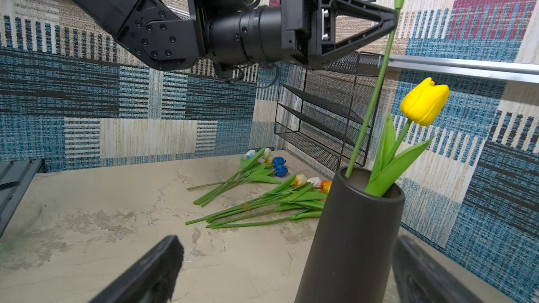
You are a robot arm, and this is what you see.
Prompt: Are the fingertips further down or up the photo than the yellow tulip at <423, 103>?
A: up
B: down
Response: B

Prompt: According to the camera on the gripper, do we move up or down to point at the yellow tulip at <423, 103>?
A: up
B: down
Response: A

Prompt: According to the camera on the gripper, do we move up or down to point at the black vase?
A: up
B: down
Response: B

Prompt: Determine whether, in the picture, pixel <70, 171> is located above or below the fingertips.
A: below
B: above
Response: B

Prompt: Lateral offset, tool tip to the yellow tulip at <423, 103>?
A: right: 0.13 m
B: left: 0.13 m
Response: A

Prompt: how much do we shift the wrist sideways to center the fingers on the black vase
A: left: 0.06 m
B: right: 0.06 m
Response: B

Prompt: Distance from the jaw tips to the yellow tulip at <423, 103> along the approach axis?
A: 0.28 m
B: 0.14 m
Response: B

